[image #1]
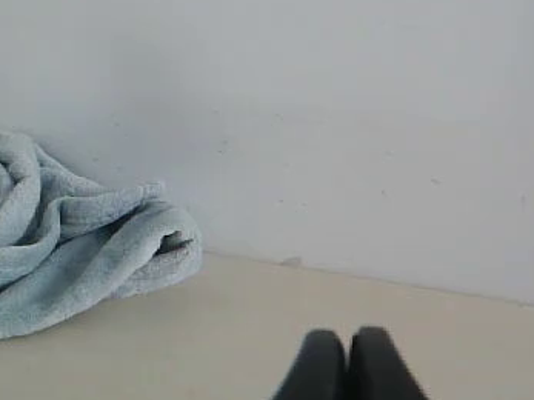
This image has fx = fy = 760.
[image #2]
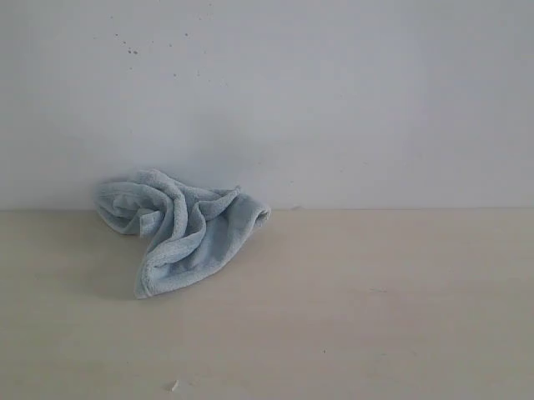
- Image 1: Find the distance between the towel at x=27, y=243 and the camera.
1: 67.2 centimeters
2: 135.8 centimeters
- 1
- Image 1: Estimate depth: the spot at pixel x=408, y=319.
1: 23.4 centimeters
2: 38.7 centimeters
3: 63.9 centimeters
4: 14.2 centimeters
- 3
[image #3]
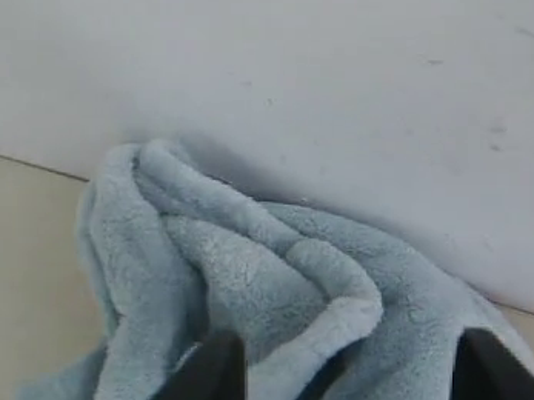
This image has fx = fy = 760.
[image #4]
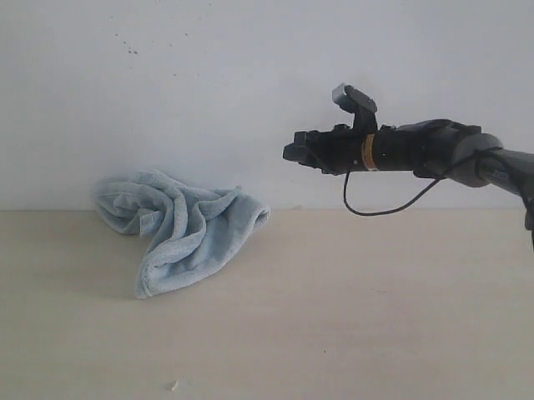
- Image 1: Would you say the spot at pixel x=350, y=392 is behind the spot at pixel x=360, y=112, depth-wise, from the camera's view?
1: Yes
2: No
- 2
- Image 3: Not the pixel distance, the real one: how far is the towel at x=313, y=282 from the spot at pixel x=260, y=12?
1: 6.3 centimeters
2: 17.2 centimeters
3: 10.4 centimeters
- 3
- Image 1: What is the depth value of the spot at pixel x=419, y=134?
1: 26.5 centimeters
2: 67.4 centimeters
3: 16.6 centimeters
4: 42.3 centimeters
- 2
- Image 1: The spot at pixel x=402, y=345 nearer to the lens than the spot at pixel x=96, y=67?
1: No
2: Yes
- 2
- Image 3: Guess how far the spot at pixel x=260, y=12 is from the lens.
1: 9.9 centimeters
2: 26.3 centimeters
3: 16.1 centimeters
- 2
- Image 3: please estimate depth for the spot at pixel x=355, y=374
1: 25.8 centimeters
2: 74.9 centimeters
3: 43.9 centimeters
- 1
